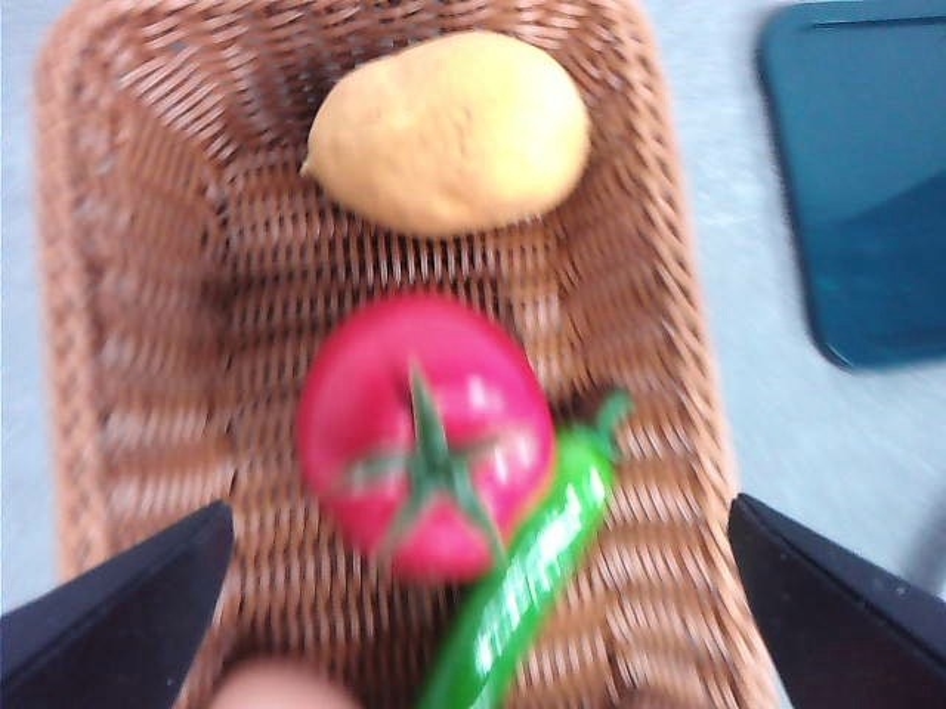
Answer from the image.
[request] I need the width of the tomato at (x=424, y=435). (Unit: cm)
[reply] Around 7.6 centimetres
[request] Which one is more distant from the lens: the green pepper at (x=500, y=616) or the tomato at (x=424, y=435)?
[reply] The green pepper
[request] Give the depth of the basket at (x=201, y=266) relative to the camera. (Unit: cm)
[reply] Around 24.4 centimetres
